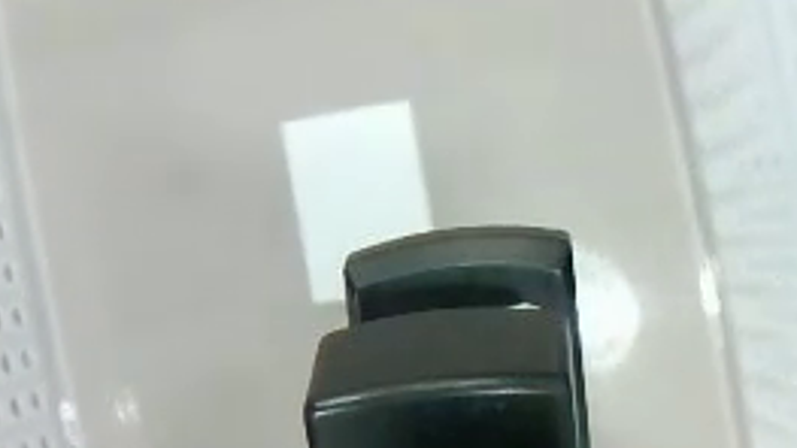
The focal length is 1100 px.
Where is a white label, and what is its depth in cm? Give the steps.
Location: (359, 186)
Edge pixels: (299, 213), (424, 191)
Apparent size = sqrt((424 - 299)^2 + (213 - 191)^2) = 127 px
Real size: about 3.4 cm
Distance = focal length * real size / apparent size = 1100 * 3.4 / 127 = 29.4 cm
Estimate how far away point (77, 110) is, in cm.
29.6
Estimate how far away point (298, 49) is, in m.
0.294
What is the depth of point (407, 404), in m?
0.105
